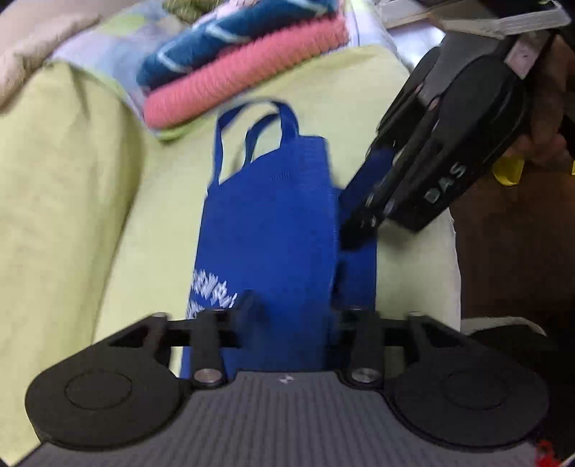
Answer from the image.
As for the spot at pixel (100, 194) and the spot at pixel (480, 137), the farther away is the spot at pixel (100, 194).
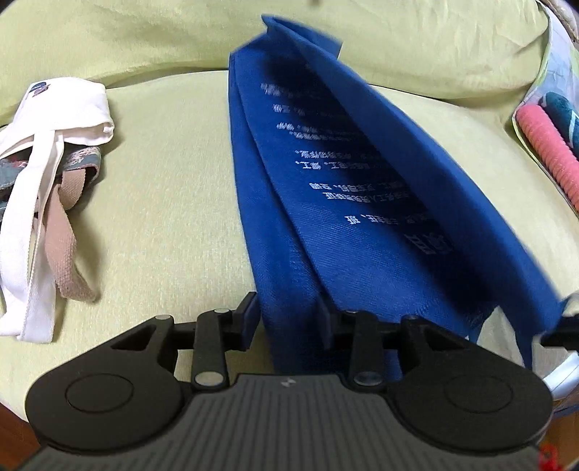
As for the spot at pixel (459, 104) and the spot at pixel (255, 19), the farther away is the spot at pixel (459, 104).
